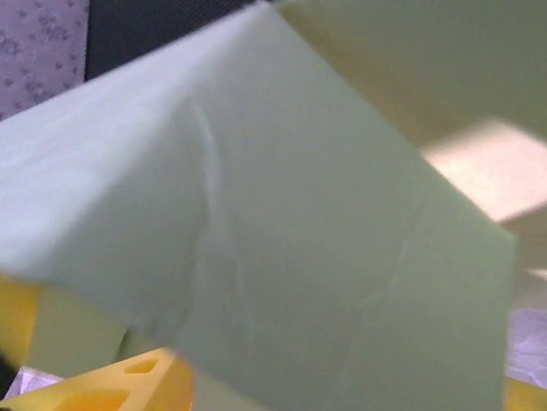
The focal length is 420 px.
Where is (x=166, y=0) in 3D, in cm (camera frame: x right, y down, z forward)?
(-9.6, -18.4, 37.3)

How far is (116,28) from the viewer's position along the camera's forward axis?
17.01 inches

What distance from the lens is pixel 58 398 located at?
0.224 feet

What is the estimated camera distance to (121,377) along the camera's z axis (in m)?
0.07

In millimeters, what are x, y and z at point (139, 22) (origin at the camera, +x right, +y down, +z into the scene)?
(-130, -177, 402)

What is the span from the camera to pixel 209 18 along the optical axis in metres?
0.32

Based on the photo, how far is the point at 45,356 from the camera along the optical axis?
5.98 inches

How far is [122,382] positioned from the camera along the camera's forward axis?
0.07 metres

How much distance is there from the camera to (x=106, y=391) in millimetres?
72

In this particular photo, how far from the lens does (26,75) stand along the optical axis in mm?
650

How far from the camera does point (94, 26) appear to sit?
1.544 feet

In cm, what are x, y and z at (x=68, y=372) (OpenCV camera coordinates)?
(-7.9, 6.4, 15.9)
